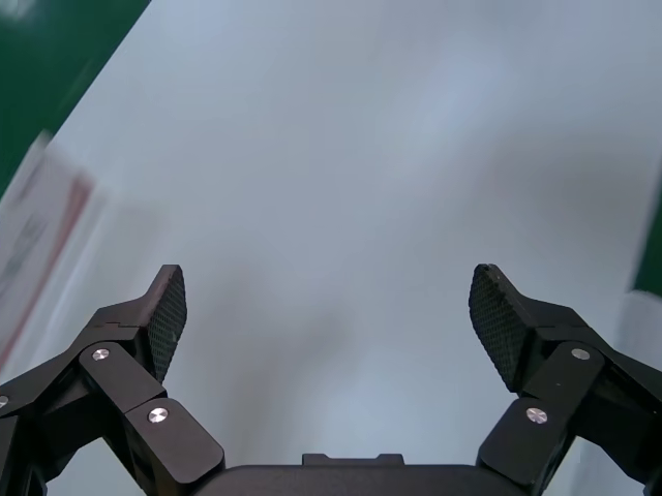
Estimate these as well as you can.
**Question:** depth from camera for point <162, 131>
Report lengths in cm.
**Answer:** 44.0 cm

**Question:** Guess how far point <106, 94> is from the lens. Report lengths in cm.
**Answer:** 43.4 cm

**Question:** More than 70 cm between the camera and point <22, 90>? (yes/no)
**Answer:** no

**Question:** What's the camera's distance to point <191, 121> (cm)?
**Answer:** 44.7 cm

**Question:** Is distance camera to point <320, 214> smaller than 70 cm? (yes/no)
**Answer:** yes

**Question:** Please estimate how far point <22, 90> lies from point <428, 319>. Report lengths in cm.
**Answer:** 47.0 cm

